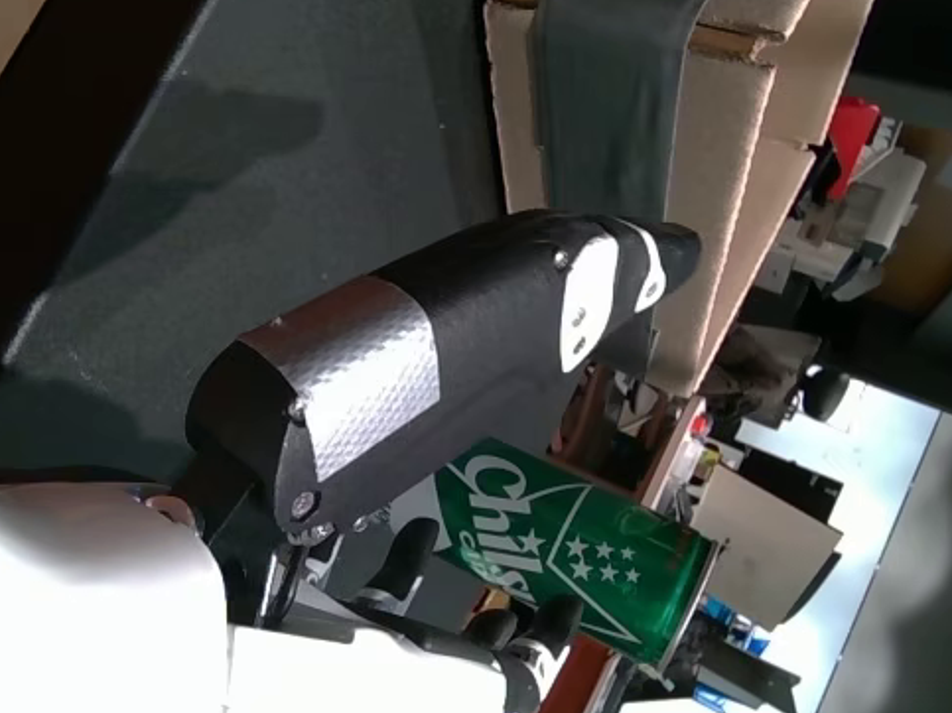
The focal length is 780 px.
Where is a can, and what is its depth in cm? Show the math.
Pixel: (566, 550)
Endpoints: (534, 602), (592, 486)
Span in pixels = sqrt((592 - 534)**2 + (602 - 486)**2) = 130 px
Actual span ~ 4.7 cm
Distance = focal length * actual span / span in pixels = 780 * 4.7 / 130 = 28.2 cm
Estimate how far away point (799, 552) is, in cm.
185.8
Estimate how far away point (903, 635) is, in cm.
467.9
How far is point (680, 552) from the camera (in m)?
0.259
